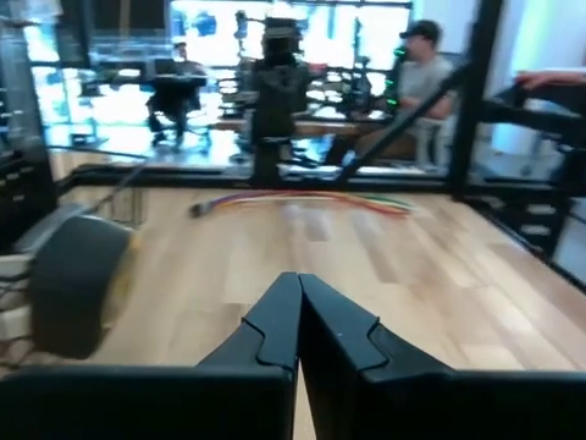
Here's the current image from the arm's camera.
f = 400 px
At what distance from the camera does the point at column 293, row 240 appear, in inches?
The camera is 19.8 in from the point at column 293, row 240.
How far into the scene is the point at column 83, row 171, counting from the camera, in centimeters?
The point at column 83, row 171 sits about 69.2 cm away.
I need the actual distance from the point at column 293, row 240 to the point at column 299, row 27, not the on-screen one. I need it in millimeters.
They're about 302 mm apart.
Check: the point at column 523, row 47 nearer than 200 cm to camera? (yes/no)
no
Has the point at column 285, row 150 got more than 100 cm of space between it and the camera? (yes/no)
no
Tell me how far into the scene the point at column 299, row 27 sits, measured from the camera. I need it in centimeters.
About 56.0 cm.
